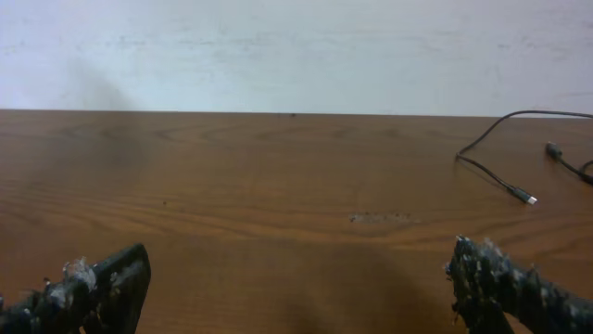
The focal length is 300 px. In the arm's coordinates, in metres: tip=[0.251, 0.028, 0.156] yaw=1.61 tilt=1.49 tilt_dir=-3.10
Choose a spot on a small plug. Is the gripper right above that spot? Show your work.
Small plug: at (525, 197)
Going straight down, the gripper lands: below the picture
Offset right in the picture ≈ 0.277 m
Offset up in the picture ≈ 0.237 m
Picture right, in the arm's axes = (cos(yaw), sin(yaw)) = (cos(1.61), sin(1.61)) = (-0.039, 0.999)
Picture up, in the arm's axes = (-sin(yaw), cos(yaw)) = (-0.999, -0.039)
Move = offset right * picture right + offset up * picture up = 0.277 * (-0.039, 0.999) + 0.237 * (-0.999, -0.039) = (-0.248, 0.267) m
Target = tip + move = (0.251, 0.028) + (-0.248, 0.267) = (0.003, 0.295) m
Distance to move = sqrt((-0.248)^2 + 0.267^2) = 0.364 m
Lined up (within 0.02 m)? 0.364 >= 0.02, so no
